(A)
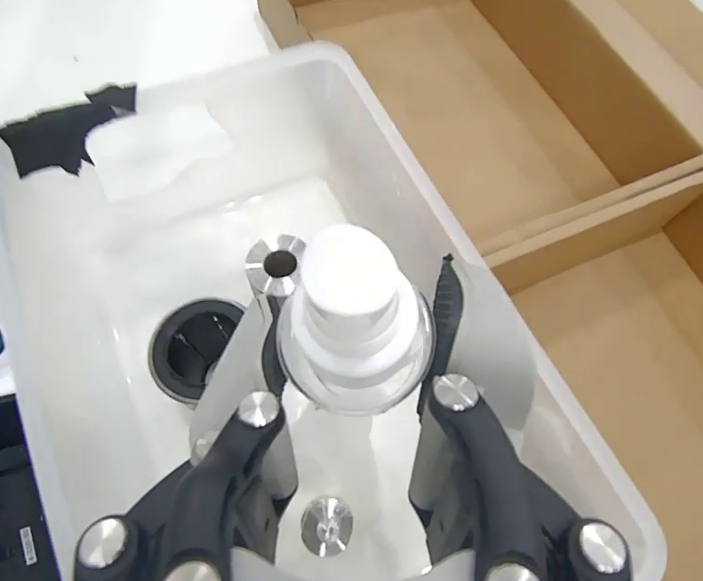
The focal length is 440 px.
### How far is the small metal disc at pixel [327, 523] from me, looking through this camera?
23.4 cm

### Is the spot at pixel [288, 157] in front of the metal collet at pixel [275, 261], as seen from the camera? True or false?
false

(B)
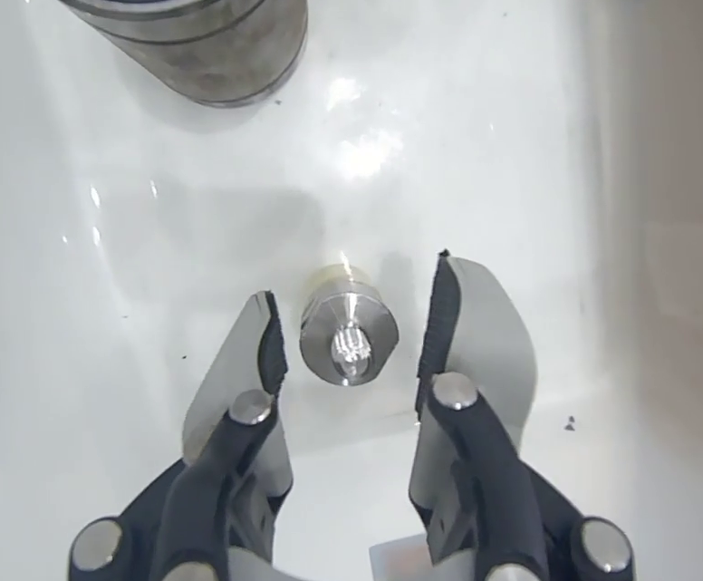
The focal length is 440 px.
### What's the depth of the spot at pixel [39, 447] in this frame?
15.4 cm

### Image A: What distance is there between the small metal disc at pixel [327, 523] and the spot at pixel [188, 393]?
10.9 cm

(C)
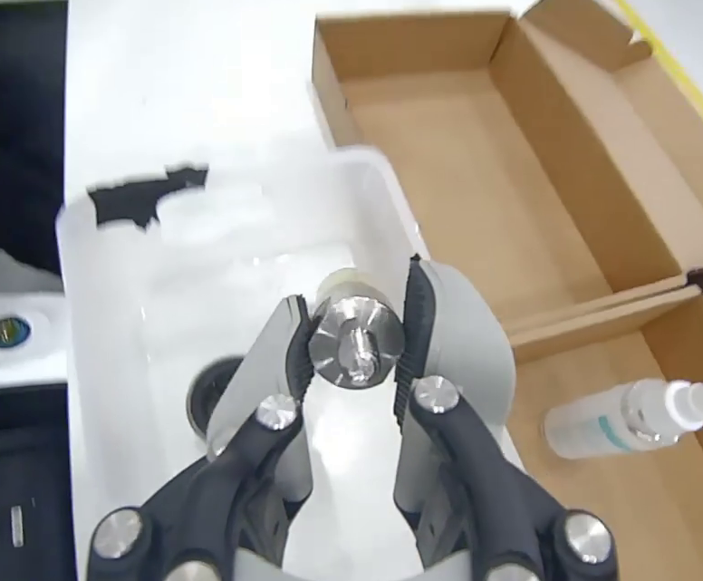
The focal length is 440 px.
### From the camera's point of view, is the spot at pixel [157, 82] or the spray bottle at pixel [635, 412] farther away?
the spot at pixel [157, 82]

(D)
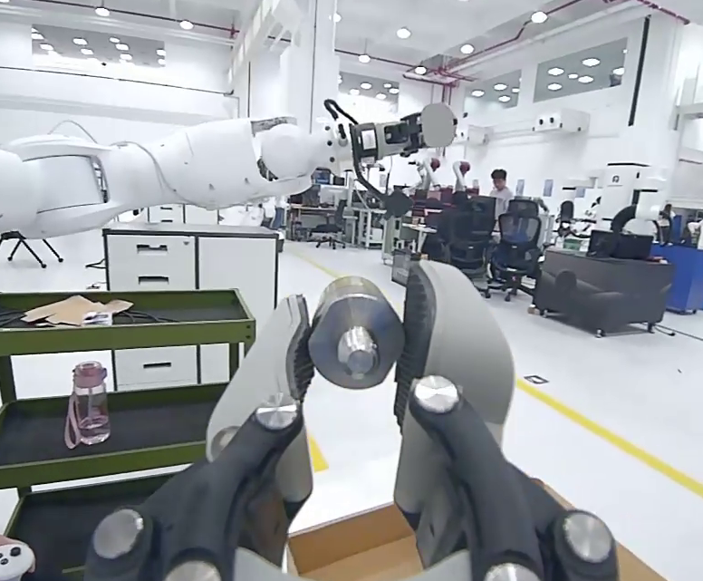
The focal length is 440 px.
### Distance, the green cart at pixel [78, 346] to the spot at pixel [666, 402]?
273.7 cm

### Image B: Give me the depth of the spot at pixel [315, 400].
16.1 cm

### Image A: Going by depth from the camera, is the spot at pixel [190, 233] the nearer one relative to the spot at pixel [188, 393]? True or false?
false

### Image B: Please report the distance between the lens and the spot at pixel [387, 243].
15.1 cm

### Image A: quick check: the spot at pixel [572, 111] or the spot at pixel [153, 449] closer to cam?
the spot at pixel [153, 449]

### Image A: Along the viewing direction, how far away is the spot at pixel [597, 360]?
27.5 cm

